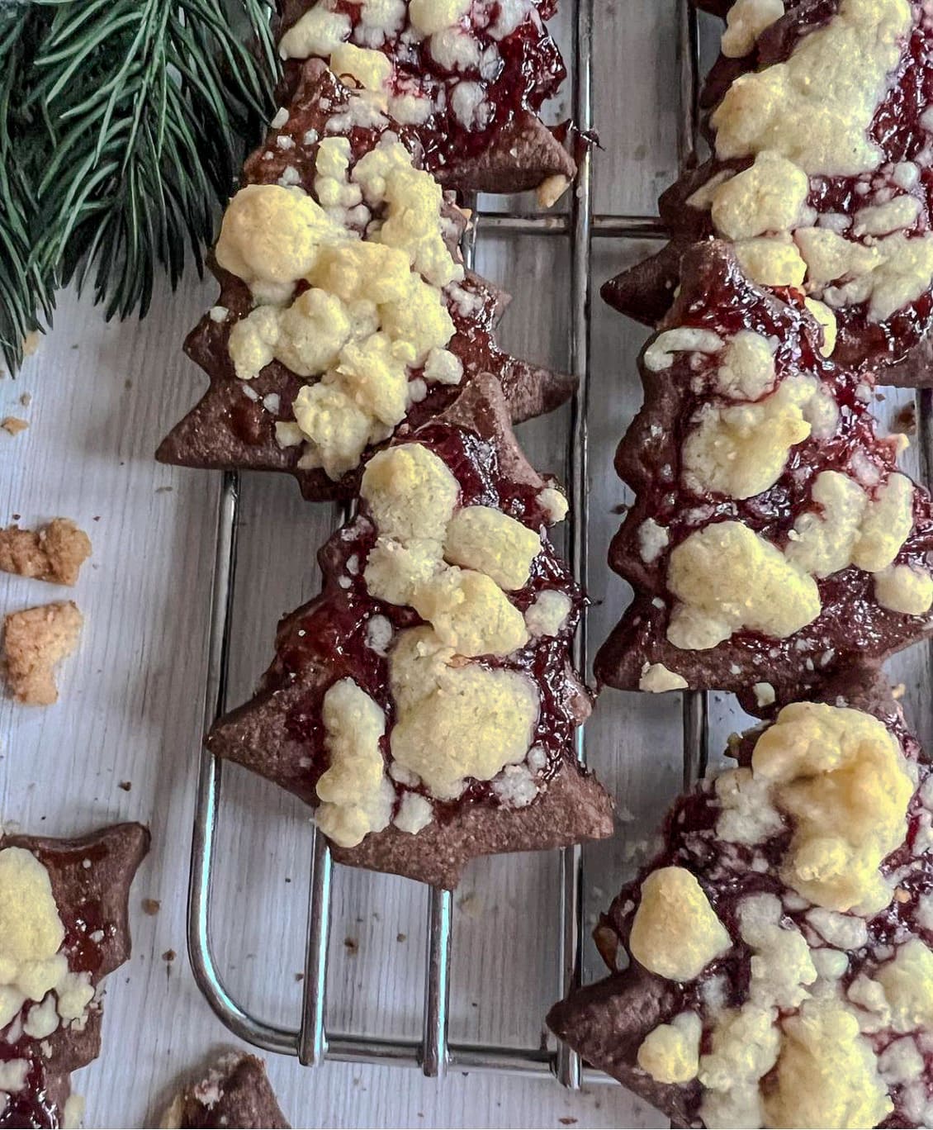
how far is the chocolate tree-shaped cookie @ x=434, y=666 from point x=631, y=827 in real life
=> About 53mm
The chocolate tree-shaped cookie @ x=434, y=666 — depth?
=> About 209mm
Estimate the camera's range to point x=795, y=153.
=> About 222mm
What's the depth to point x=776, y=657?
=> About 220mm
